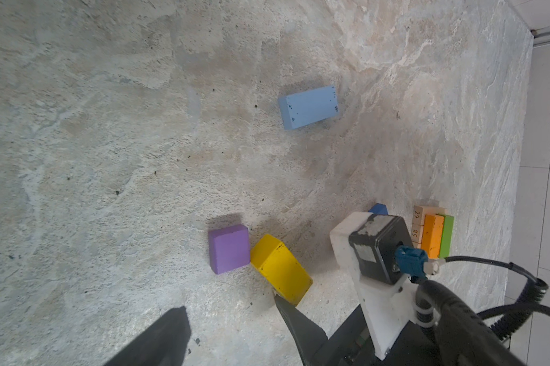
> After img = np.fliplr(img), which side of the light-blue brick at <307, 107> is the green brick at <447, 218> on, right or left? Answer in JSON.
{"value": "left"}
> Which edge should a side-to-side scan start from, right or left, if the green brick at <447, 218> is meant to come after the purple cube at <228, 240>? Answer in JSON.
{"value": "left"}
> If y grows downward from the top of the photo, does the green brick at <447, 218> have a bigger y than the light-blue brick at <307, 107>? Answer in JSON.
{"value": "yes"}
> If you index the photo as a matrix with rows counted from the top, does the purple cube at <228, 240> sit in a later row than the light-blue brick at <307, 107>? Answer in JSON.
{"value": "yes"}
